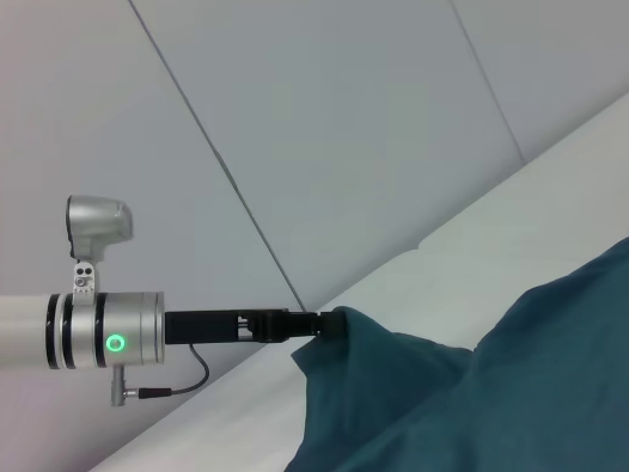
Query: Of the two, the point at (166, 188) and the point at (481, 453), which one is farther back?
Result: Looking at the point at (166, 188) and the point at (481, 453), the one further back is the point at (166, 188).
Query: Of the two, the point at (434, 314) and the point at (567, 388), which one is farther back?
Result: Looking at the point at (434, 314) and the point at (567, 388), the one further back is the point at (434, 314).
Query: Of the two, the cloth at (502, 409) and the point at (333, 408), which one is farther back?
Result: Looking at the cloth at (502, 409) and the point at (333, 408), the one further back is the point at (333, 408).
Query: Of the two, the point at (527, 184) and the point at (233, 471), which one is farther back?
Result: Looking at the point at (527, 184) and the point at (233, 471), the one further back is the point at (527, 184).
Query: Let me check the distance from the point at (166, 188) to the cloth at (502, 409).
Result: From the point at (166, 188) to the cloth at (502, 409) it is 0.49 metres.
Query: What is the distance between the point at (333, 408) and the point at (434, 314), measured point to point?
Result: A straight line from the point at (333, 408) to the point at (434, 314) would be 0.19 metres long.
